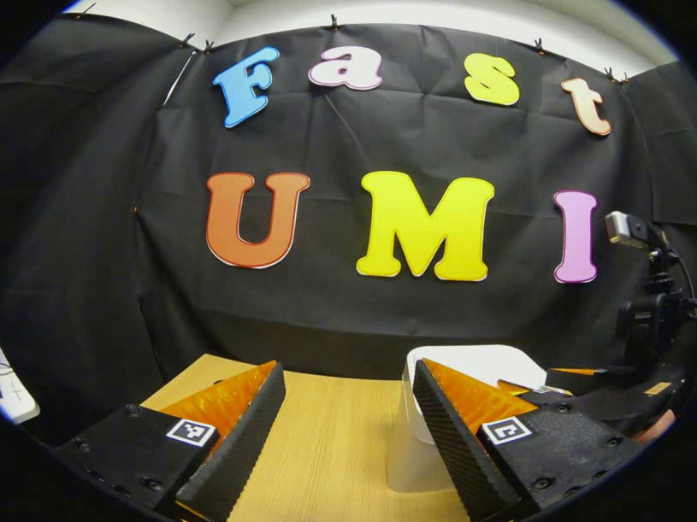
Determine the additional camera distance of pixel [493, 288] over the table seen at [331, 452].
a) 33.2 cm b) 15.7 cm c) 48.2 cm d) 22.9 cm
d) 22.9 cm
Is the bin seen at [471, 358] set back farther from the camera than pixel [336, 284]?
a) No b) Yes
a) No
Guess how far pixel [386, 390] is from the lens.
a) 252.7 cm b) 62.8 cm c) 126.0 cm d) 31.3 cm
b) 62.8 cm
what depth is pixel [569, 333] at
a) 57.9 cm b) 105.0 cm
a) 57.9 cm
What depth would a depth sensor at the camera report for pixel [186, 196]?
a) 62.7 cm b) 134.8 cm c) 289.8 cm
a) 62.7 cm
What depth does the camera see pixel [292, 143] at?
a) 36.3 cm b) 65.1 cm c) 20.3 cm
b) 65.1 cm
